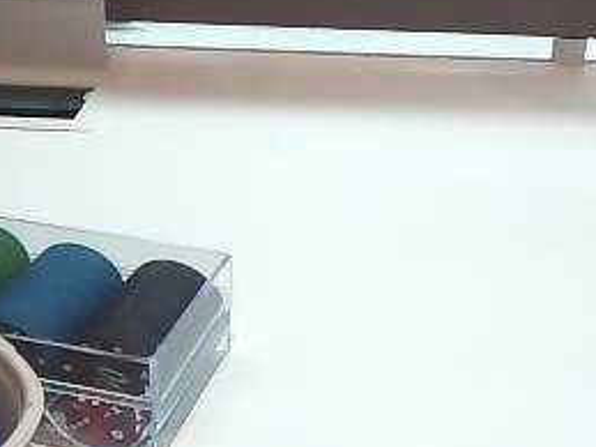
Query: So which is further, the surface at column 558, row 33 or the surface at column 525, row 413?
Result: The surface at column 558, row 33
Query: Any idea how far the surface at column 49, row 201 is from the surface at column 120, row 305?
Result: Roughly 16.9 centimetres
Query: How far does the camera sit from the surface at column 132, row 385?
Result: Roughly 34.6 centimetres
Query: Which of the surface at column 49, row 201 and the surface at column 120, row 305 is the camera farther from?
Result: The surface at column 49, row 201
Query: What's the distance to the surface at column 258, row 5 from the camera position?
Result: Roughly 71.5 centimetres
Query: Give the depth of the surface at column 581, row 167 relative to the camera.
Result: Roughly 58.1 centimetres
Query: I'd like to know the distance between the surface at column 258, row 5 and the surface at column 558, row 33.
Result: Roughly 20.8 centimetres
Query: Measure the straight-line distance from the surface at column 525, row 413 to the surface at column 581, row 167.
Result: Roughly 23.2 centimetres
